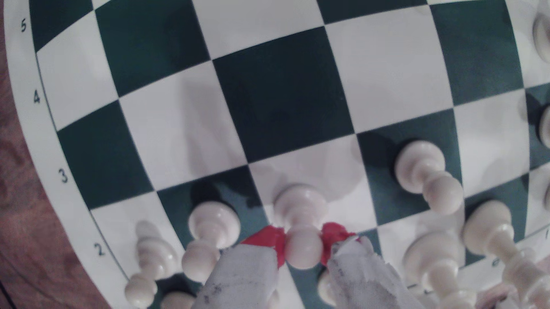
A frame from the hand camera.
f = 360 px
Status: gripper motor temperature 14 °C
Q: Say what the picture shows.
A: A gripper with red-tipped fingers is around a white pawn on a green-and-white chessboard, with other white pieces nearby.
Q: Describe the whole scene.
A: A chessboard with dark green and white squares fills most of the view, with rank numbers along its left border and a reddish-brown surface beyond it. White chess pieces stand mostly along the bottom and right, and a gripper with red tips reaches in from the bottom around one of the pawns.
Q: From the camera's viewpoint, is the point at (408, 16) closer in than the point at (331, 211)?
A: yes
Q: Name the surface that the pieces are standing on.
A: A green-and-white chessboard
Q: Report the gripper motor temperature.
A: The gripper motor temperature is 14 °C.
